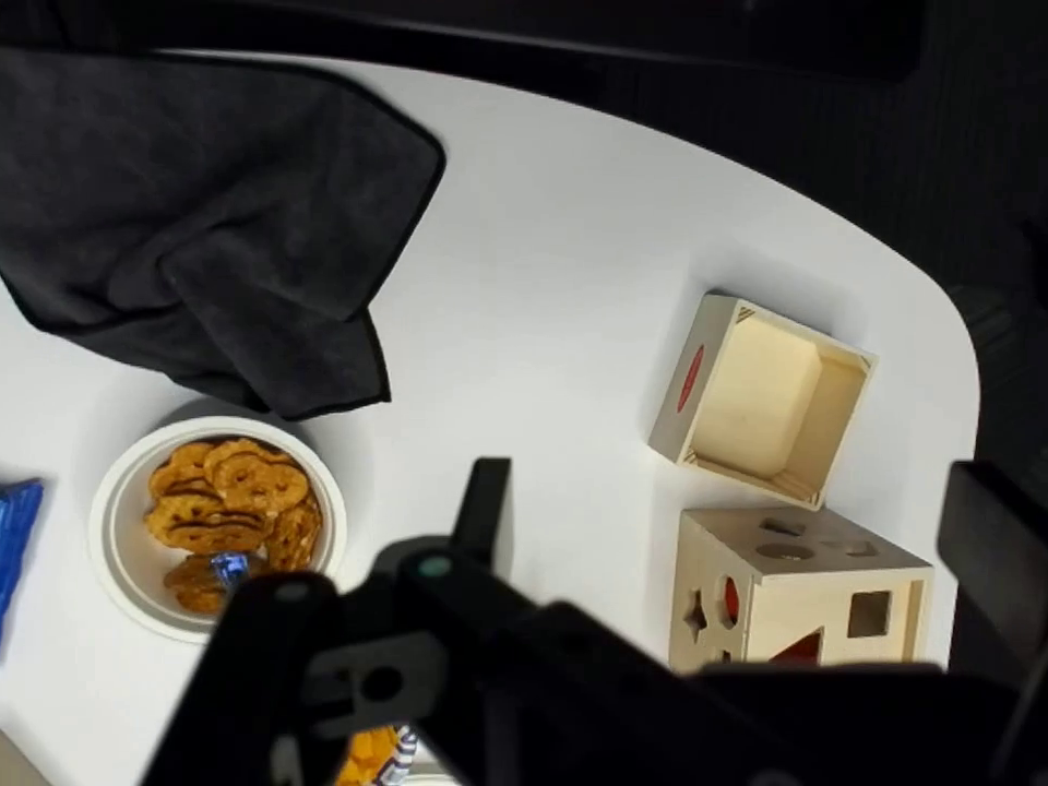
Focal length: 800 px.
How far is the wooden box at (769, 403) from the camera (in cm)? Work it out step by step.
Actual size: about 14.5 cm
Edges: (676, 368), (845, 432)
Apparent size = sqrt((845 - 676)^2 + (432 - 368)^2) = 181 px
Distance = focal length * actual size / apparent size = 800 * 14.5 / 181 = 64.1 cm
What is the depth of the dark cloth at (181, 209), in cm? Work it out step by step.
Actual size: about 20.5 cm
Edges: (145, 366), (217, 59)
Apparent size = sqrt((217 - 145)^2 + (366 - 59)^2) = 315 px
Distance = focal length * actual size / apparent size = 800 * 20.5 / 315 = 52.1 cm
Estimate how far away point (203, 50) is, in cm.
52.6
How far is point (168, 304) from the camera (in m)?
0.517
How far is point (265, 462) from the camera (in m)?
0.535
